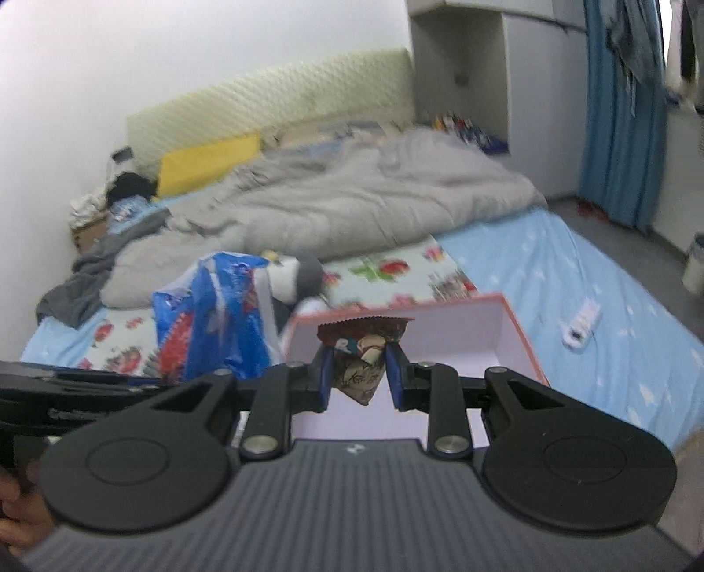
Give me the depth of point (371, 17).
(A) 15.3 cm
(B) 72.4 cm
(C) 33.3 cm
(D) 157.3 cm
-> D
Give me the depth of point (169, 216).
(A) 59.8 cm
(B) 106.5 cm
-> B
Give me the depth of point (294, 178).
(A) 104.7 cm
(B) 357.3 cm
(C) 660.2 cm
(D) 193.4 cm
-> A
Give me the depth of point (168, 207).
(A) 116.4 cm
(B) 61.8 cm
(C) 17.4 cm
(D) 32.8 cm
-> A
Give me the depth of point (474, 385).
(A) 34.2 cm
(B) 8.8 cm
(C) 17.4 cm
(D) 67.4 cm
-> B
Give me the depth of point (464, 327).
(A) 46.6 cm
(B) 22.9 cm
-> A
